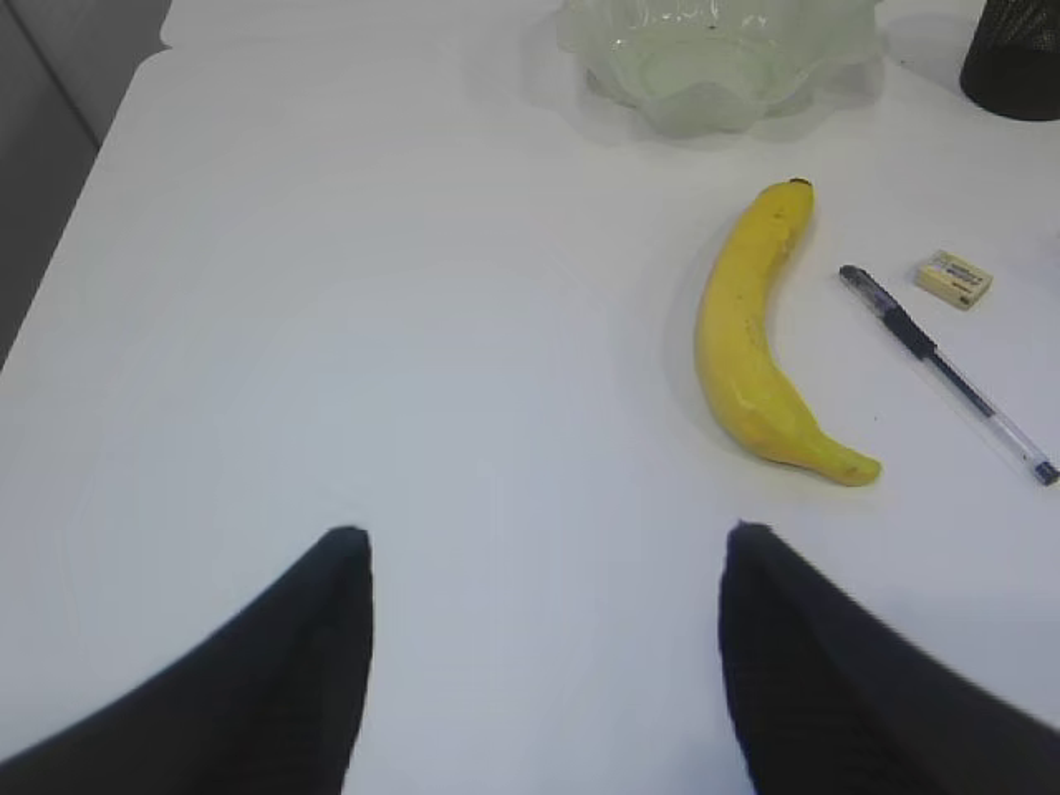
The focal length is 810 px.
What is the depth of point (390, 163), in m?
0.552
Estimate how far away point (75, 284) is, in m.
0.498
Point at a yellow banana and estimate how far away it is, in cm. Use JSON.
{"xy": [752, 340], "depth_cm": 39.0}
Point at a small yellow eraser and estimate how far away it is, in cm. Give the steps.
Location: (954, 279)
Edges: (942, 298), (963, 259)
Size in the image = sqrt((963 - 942)^2 + (298 - 259)^2) = 44 px
Physical size: about 2.5 cm
Depth = focal length * physical size / size in the image = 810 * 2.5 / 44 = 46.0 cm
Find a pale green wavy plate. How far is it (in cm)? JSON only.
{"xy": [721, 60], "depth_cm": 59.6}
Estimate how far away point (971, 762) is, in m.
0.064
